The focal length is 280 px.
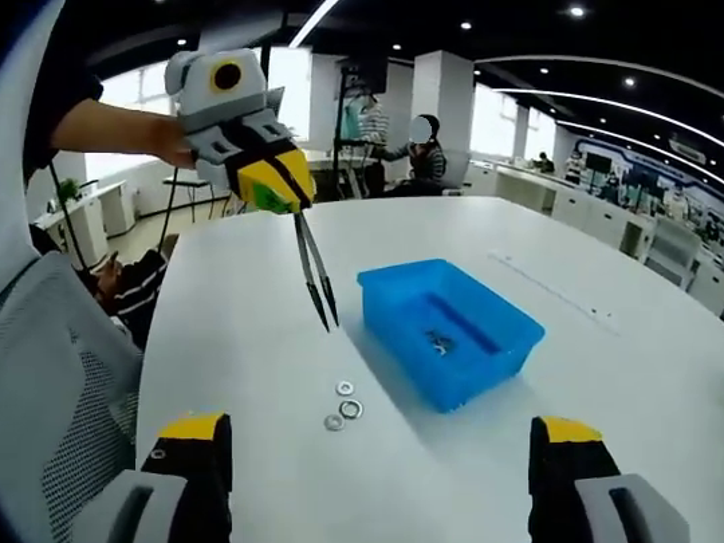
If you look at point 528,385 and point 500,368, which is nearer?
point 500,368

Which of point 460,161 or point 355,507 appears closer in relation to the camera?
point 355,507

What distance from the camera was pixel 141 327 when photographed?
609 mm

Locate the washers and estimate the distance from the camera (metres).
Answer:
[343, 405], 0.211 metres

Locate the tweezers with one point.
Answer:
(309,251)

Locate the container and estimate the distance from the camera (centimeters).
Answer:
(488, 369), 18.8 centimeters

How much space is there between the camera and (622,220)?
1565 millimetres

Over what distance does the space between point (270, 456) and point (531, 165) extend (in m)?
5.854

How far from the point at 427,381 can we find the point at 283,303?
20.2 centimetres

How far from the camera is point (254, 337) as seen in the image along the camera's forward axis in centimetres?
28.1

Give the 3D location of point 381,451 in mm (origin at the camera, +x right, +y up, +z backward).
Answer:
(12, -128, -173)

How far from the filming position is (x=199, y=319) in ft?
0.987

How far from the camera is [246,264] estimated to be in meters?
0.435

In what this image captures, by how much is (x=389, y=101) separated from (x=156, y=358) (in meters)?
4.978

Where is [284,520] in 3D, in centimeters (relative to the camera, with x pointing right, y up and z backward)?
(-5.2, -15.2, -12.0)

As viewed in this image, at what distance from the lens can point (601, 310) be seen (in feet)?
1.113

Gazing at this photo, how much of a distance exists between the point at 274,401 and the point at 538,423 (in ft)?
0.643

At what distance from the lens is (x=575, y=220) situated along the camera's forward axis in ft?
6.513

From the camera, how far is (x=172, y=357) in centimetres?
24.1

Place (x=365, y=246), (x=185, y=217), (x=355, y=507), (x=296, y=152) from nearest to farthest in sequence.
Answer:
(x=355, y=507)
(x=296, y=152)
(x=365, y=246)
(x=185, y=217)
